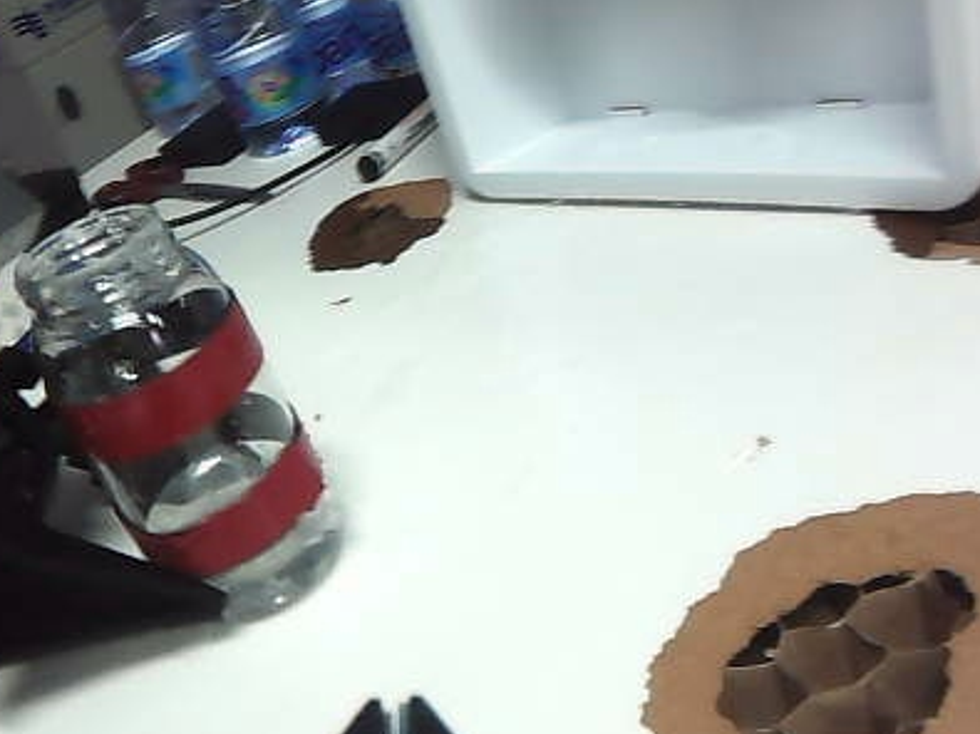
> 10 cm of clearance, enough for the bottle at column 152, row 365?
Yes.
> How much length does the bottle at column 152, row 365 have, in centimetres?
close to 13.5 cm
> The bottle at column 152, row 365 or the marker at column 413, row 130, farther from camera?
The marker is deeper.
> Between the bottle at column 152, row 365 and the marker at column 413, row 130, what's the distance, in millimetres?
I get 403 mm.
